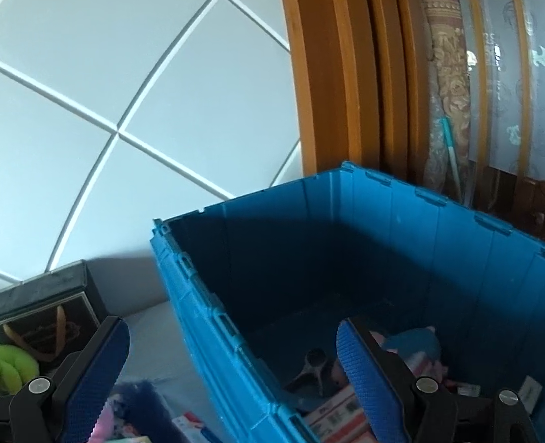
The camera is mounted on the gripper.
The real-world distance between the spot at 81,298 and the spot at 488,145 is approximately 62.0 in.
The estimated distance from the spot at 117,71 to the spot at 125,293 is 20.8 in.
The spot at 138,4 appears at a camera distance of 20.1 in.
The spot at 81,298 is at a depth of 20.7 in.
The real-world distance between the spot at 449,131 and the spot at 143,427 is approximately 48.5 in.
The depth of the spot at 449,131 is 38.7 in.
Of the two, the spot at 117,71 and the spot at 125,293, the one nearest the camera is the spot at 117,71.
